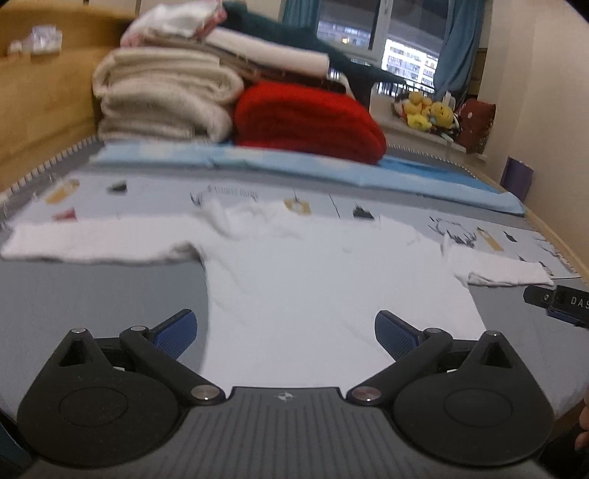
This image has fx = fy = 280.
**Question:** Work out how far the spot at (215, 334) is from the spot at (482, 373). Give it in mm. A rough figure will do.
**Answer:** 314

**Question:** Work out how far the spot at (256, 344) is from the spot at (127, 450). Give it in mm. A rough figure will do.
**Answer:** 299

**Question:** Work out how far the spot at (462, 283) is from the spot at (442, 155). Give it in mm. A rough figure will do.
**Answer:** 1317

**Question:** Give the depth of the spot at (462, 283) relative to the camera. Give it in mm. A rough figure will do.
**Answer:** 494

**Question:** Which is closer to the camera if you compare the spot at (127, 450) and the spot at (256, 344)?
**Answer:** spot at (127, 450)

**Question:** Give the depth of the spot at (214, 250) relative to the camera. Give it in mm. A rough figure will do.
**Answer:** 464

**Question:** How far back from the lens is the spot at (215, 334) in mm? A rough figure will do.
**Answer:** 325

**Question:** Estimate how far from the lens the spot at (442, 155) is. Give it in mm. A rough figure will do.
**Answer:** 1465

